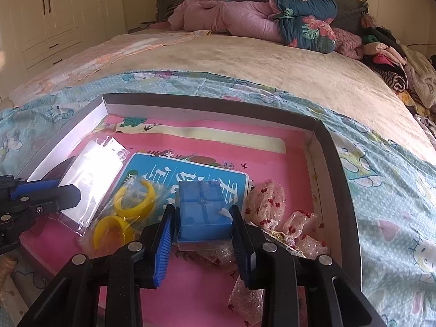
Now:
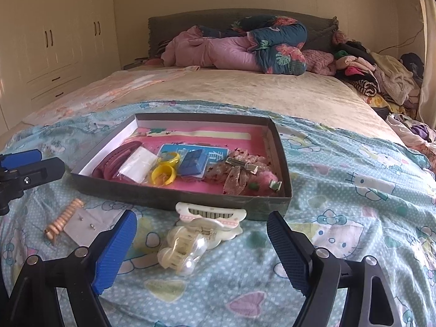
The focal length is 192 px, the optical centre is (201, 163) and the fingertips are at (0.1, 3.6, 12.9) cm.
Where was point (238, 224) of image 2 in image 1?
out of view
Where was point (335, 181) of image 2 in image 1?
[400, 256]
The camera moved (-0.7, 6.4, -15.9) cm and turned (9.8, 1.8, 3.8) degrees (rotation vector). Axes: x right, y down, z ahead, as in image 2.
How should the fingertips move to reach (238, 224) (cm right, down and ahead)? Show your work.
In image 1: out of view, so can't triangulate
Depth: about 19.9 cm
Right of the camera: about 4.0 cm
Down from the camera: about 6.7 cm
From the fingertips = (right, down, depth) - fingertips = (4.0, 6.7, 19.9) - (0.1, 3.6, 12.9) = (3.9, 3.1, 7.0) cm
Is that point where the fingertips would close? no
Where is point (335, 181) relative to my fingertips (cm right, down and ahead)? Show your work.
In image 1: (400, 256)
Lens distortion: too large to triangulate
Depth: about 22.0 cm
Right of the camera: about 18.8 cm
Down from the camera: about 2.5 cm
From the fingertips = (right, down, depth) - fingertips = (18.8, 2.5, 22.0) - (0.1, 3.6, 12.9) = (18.7, -1.1, 9.1) cm
Is that point where the fingertips would close? no
